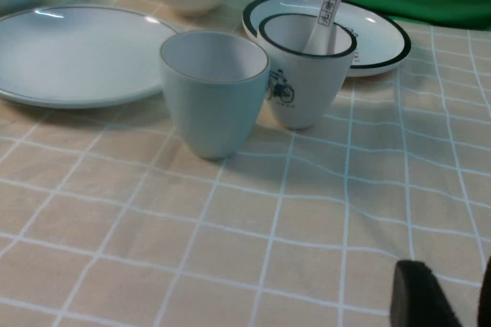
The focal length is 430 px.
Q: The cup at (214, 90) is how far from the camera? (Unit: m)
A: It's 0.272 metres away.
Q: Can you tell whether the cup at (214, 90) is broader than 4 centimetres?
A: yep
